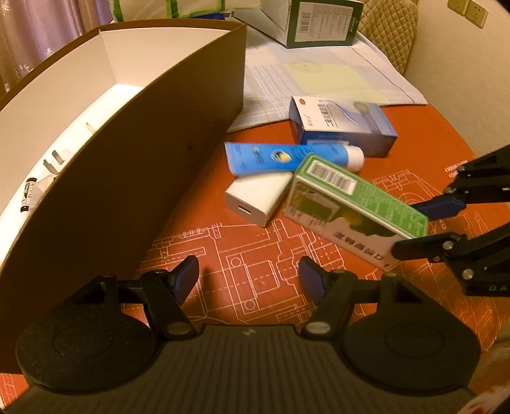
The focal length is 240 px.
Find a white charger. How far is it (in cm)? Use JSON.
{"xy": [254, 197], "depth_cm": 19.1}
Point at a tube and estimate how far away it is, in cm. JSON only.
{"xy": [247, 158], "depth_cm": 19.8}
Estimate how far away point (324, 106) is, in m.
0.242
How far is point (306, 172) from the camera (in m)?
0.168
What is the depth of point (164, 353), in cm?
4.9
